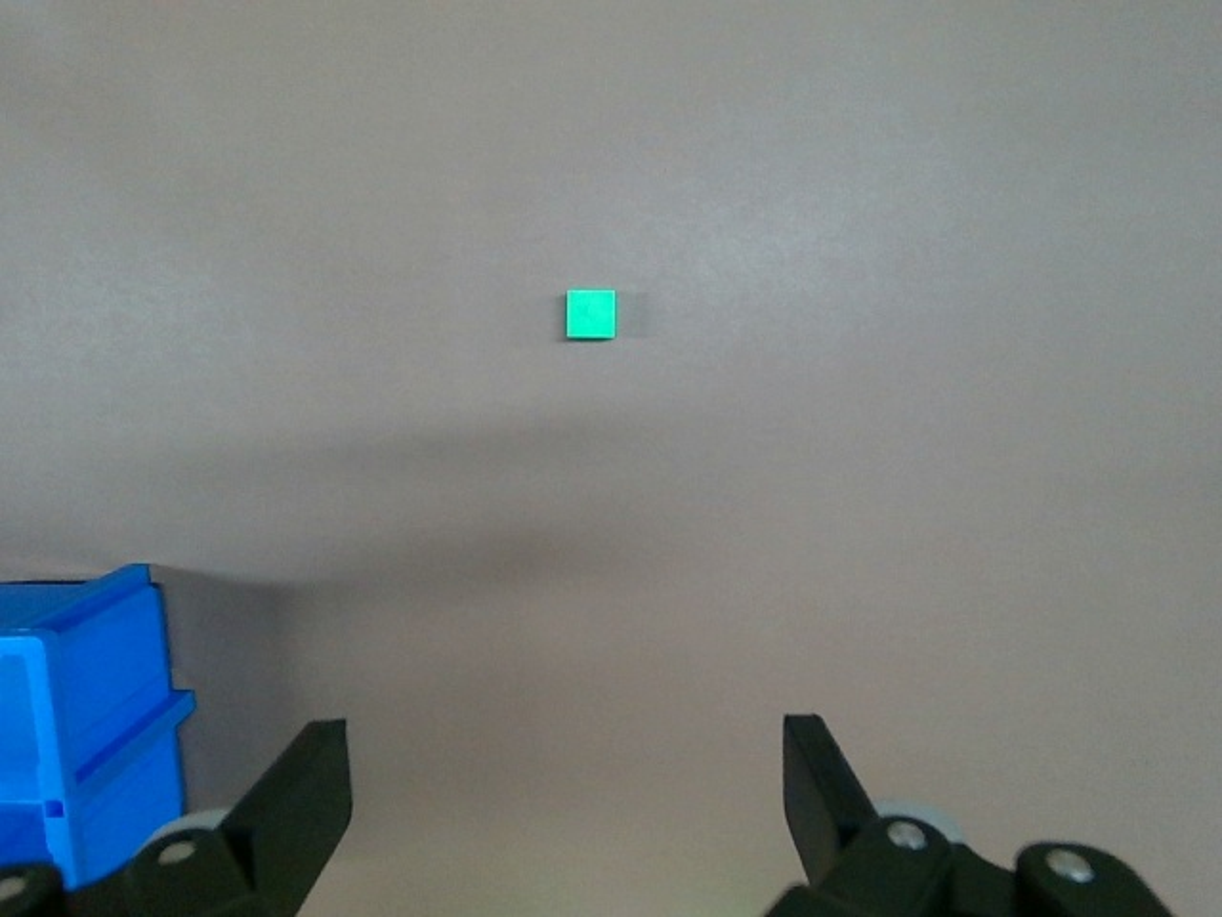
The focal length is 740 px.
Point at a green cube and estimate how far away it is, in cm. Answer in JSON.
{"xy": [592, 306], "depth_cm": 55.2}
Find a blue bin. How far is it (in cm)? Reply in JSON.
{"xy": [90, 705], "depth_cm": 54.1}
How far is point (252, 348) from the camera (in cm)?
58.8
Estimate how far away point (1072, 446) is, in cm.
58.4
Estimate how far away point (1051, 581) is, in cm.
60.6
